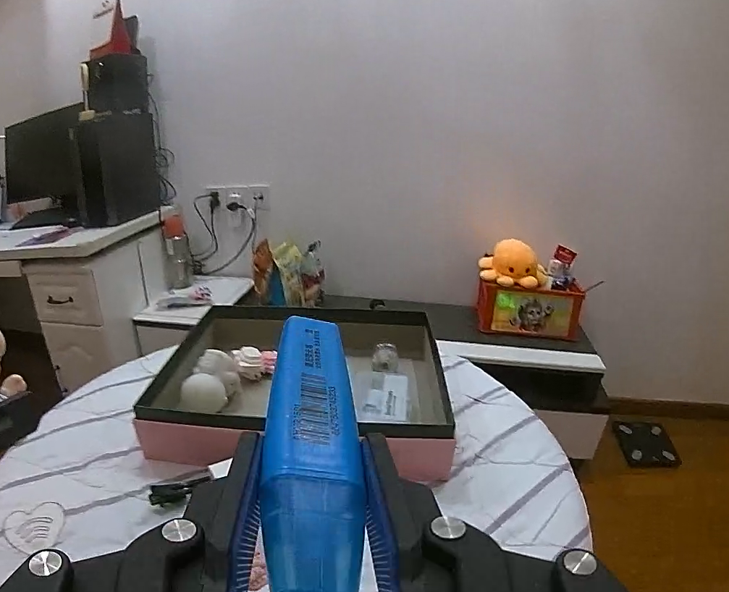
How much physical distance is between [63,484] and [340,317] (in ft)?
1.22

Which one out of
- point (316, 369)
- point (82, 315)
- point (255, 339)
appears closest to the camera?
point (316, 369)

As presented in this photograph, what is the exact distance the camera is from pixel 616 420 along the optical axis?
4.951 ft

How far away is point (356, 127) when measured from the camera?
1.38m

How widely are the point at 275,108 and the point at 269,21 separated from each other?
31.7 cm

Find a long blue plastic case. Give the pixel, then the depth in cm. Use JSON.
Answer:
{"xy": [315, 419], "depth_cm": 11.3}

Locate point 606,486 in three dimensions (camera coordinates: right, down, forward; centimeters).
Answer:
(80.6, 58.7, 120.0)

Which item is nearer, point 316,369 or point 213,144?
point 316,369

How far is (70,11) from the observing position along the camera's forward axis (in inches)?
50.88

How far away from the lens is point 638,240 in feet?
4.46

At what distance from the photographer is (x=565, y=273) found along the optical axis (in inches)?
54.37

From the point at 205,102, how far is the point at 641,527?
1.99 meters

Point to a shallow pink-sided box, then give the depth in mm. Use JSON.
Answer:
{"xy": [200, 441], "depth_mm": 346}

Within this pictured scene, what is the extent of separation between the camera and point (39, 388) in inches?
61.55

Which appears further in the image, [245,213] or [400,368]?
[245,213]

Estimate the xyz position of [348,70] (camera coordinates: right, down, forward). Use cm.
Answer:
(-3.2, -72.7, 131.0)

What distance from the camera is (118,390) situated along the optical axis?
0.45 metres

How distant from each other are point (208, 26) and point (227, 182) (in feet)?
1.93

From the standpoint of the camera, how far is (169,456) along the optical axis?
35.4cm

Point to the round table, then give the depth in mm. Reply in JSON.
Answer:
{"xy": [499, 491], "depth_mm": 339}

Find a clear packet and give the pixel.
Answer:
[384, 401]
